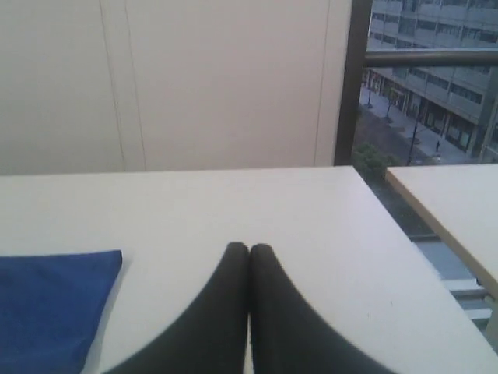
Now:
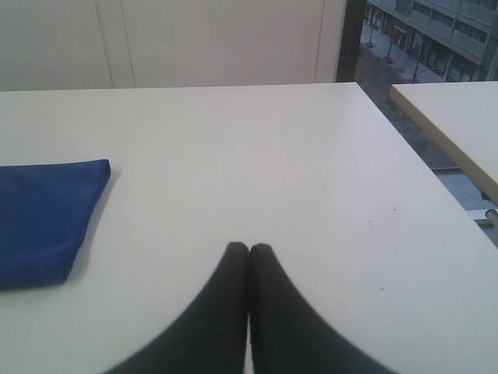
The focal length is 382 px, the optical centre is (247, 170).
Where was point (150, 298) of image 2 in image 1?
out of view
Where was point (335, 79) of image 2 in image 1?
[335, 149]
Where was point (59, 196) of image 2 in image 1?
[74, 288]
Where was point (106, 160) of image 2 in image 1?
[119, 251]
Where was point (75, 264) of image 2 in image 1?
[88, 360]
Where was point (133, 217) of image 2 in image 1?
[142, 308]
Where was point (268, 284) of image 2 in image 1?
on the gripper
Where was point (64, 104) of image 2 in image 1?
[80, 188]
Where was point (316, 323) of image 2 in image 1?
on the gripper
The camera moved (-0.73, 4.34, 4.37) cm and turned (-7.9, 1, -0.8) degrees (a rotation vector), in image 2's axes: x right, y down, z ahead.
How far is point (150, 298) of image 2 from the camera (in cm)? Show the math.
Match in image 1: out of view, so can't triangulate
Estimated depth ≈ 32.4 cm
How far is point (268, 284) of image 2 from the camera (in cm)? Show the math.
Match in image 1: it moves with the camera, so can't triangulate
Estimated depth ≈ 9.0 cm
